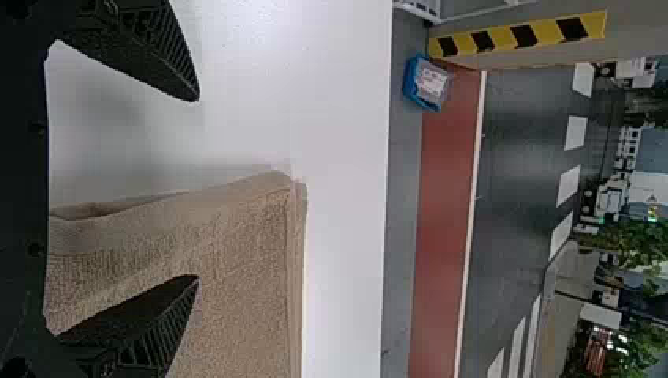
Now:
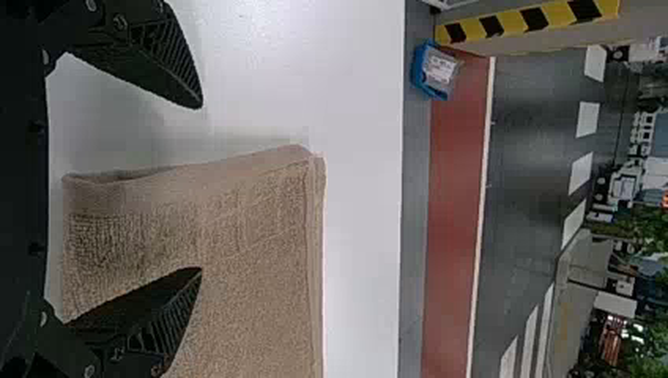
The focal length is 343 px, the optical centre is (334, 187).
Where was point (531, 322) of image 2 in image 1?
[518, 334]
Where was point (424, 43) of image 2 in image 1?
[416, 55]
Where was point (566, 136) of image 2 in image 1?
[554, 149]
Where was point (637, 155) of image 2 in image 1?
[623, 168]
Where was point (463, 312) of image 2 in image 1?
[451, 323]
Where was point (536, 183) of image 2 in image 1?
[525, 195]
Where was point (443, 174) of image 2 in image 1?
[433, 185]
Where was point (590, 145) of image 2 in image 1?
[577, 158]
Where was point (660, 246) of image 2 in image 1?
[644, 259]
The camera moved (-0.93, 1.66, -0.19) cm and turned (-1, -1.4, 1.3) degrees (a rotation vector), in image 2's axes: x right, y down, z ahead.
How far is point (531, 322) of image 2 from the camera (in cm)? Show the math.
Same point in image 1: (518, 334)
Lens distortion: small
Without the rotation = (518, 334) rotated by (1, 1.4, -1.3) degrees = (531, 325)
Disparity in y = 325 - 322 = 3 px, too small to triangulate
Estimated depth: about 483.1 cm
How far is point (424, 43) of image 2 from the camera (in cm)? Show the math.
Same point in image 1: (416, 55)
Lens distortion: small
Without the rotation = (416, 55) rotated by (1, 1.4, -1.3) degrees = (422, 45)
Disparity in x = 422 - 424 = -2 px, too small to triangulate
Estimated depth: about 173.3 cm
